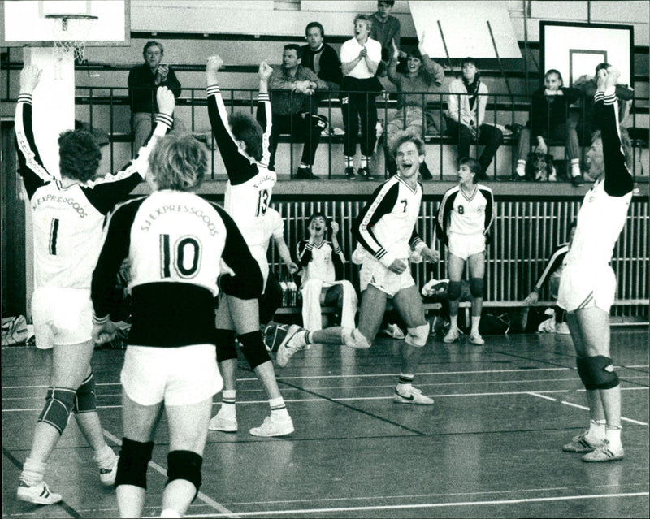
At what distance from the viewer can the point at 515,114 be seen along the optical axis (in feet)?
59.7

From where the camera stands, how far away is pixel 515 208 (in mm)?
16219

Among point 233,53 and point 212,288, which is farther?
point 233,53

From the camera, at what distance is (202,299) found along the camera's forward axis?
4508 mm

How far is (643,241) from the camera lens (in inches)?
667

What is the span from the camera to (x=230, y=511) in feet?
18.9

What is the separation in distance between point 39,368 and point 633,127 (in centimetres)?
1046

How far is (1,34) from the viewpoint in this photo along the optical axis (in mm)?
9625

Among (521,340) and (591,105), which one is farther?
(591,105)

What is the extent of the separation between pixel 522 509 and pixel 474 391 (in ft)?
13.7

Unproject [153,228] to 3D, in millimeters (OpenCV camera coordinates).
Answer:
(-703, -126, 4457)

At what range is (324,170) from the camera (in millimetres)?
17016

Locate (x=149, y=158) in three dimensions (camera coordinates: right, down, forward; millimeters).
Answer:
(-755, -434, 4695)

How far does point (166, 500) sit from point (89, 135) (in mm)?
2469

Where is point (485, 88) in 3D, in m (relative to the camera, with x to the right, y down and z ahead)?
(2.50, -2.66, 16.95)

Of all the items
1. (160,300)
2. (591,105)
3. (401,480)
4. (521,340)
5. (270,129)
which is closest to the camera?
(160,300)

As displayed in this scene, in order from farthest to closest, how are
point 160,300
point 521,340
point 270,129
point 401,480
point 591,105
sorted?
point 591,105 > point 521,340 > point 270,129 > point 401,480 > point 160,300

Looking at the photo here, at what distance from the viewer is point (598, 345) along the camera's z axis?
22.7 ft

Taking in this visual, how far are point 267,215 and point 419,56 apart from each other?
921 cm

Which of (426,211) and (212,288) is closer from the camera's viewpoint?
(212,288)

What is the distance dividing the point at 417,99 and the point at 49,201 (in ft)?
37.4

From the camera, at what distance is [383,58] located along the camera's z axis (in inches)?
661

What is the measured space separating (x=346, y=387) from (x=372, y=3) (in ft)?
32.0
